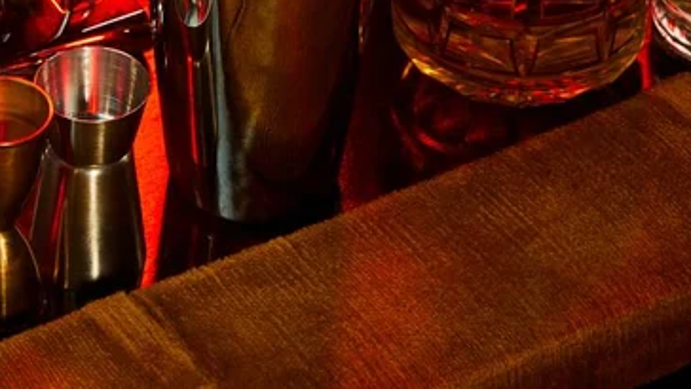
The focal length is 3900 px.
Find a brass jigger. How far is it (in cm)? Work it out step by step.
Location: (90, 177)
Opposite edges: (82, 304), (97, 48)
Span in the image = √((97 − 82)² + (304 − 48)²) = 256 px
Real span ≈ 9.3 cm
Distance from the camera = focal length × real span / span in the image = 3900 × 9.3 / 256 = 141.7 cm
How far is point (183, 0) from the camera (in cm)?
142.0
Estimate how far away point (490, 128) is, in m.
1.518
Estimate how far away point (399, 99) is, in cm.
153.3
